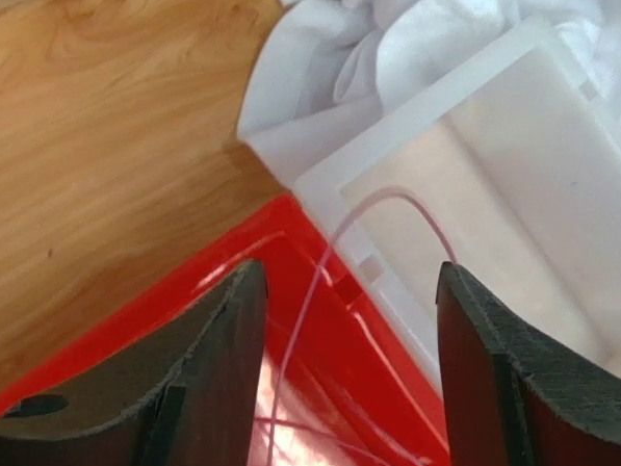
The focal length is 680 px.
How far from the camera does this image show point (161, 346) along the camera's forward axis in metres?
0.10

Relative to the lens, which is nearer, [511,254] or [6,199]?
[6,199]

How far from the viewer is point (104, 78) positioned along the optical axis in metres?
0.27

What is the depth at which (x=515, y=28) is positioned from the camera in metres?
0.24

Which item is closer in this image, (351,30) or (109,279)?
(109,279)

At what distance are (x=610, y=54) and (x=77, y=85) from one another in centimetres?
23.7

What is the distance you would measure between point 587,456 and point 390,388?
0.526 feet

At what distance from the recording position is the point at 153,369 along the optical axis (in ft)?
0.29

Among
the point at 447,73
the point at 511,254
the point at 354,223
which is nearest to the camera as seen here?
the point at 354,223

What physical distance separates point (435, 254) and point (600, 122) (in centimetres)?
9.2

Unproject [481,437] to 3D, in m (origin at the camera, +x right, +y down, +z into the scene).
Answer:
(0.024, 0.029, 0.096)

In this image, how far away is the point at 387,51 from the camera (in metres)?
0.25

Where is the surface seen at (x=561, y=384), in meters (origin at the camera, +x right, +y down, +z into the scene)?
(0.030, 0.018, 0.081)

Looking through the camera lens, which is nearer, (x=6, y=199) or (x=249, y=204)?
(x=6, y=199)

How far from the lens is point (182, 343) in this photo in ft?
0.32

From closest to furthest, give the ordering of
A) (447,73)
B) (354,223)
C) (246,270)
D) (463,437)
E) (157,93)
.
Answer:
1. (463,437)
2. (246,270)
3. (354,223)
4. (447,73)
5. (157,93)

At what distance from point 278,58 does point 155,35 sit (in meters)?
0.05

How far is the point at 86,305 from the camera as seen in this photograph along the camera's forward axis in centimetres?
25.5

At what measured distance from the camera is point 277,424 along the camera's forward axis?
0.878ft

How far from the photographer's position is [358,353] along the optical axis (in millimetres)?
217

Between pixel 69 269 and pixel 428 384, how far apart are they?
137 mm

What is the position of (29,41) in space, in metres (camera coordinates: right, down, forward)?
(-0.107, -0.073, 0.260)

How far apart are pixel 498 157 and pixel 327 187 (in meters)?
0.12
